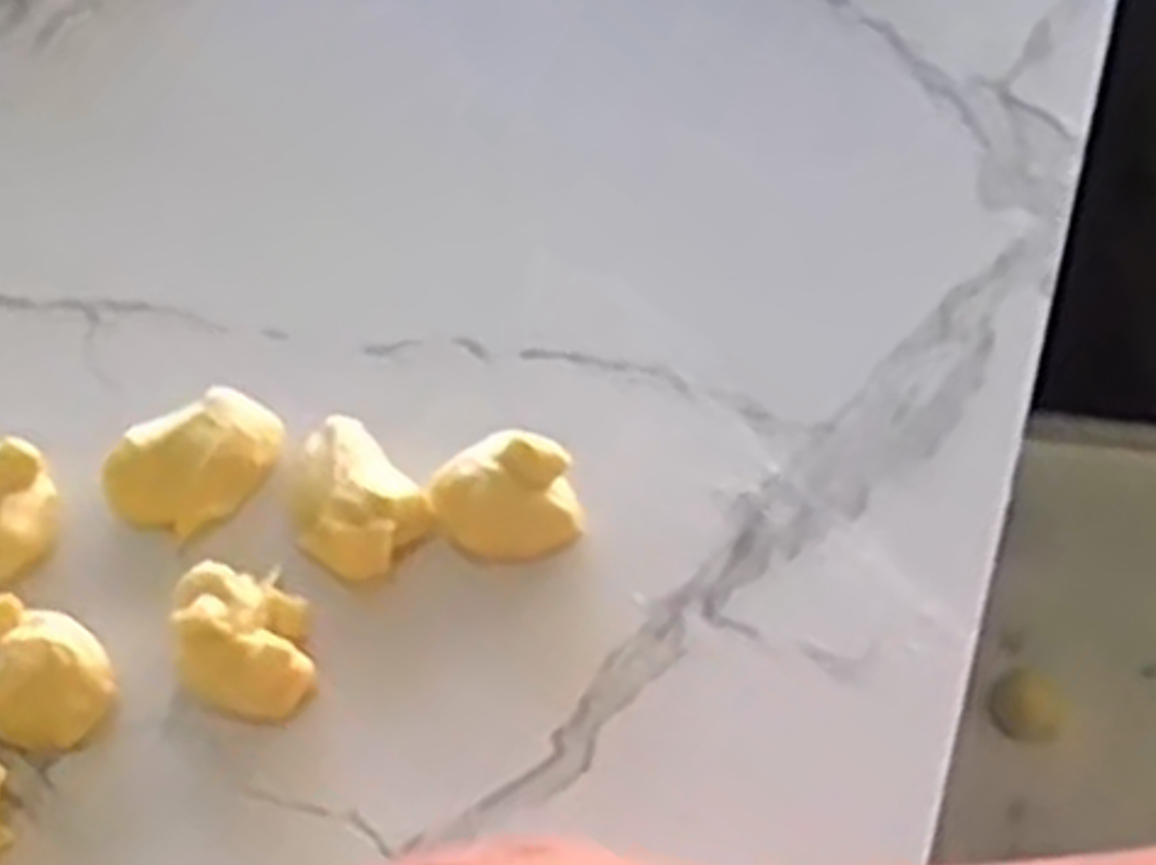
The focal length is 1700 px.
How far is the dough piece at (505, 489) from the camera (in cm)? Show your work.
Edge pixels: (428, 498), (579, 498)
Real size ≈ 4.5 cm
Size in the image = 579 - 428 = 151 px
Depth = focal length · real size / size in the image = 1700 · 4.5 / 151 = 50.7 cm
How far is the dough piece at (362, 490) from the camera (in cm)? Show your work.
Edge pixels: (303, 444), (410, 553)
Real size ≈ 4.5 cm
Size in the image = √((410 - 303)² + (553 - 444)²) = 153 px
Depth = focal length · real size / size in the image = 1700 · 4.5 / 153 = 50.0 cm
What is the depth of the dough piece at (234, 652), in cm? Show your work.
Edge pixels: (243, 571), (244, 722)
Real size ≈ 4.3 cm
Size in the image = √((244 - 243)² + (722 - 571)²) = 151 px
Depth = focal length · real size / size in the image = 1700 · 4.3 / 151 = 48.4 cm
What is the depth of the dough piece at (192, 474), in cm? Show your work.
Edge pixels: (111, 508), (283, 424)
Real size ≈ 5.8 cm
Size in the image = √((283 - 111)² + (508 - 424)²) = 191 px
Depth = focal length · real size / size in the image = 1700 · 5.8 / 191 = 51.6 cm
